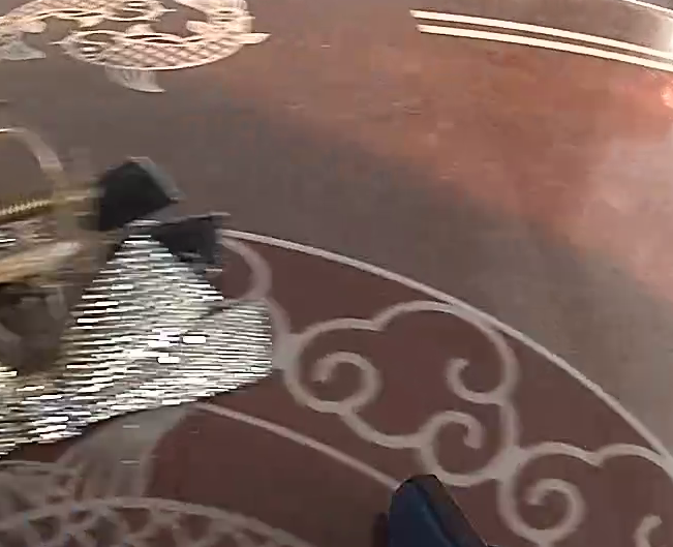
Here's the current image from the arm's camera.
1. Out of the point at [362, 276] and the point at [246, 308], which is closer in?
It's the point at [246, 308].
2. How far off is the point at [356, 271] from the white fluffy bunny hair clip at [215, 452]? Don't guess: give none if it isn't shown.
none
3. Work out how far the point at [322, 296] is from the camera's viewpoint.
I'd estimate 0.164 metres.
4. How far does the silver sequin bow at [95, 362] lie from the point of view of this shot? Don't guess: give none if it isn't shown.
It's roughly 0.115 metres from the lens.
